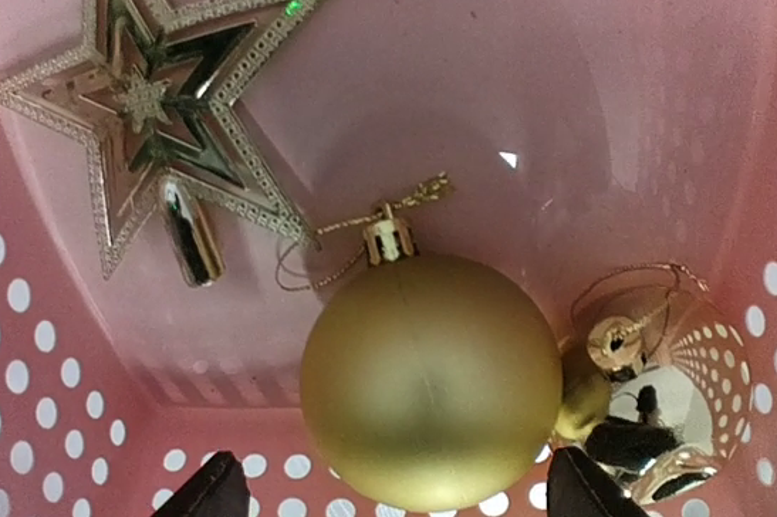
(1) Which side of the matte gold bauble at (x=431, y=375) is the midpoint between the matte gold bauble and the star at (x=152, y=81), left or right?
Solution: left
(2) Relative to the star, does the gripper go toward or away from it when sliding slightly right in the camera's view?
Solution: away from
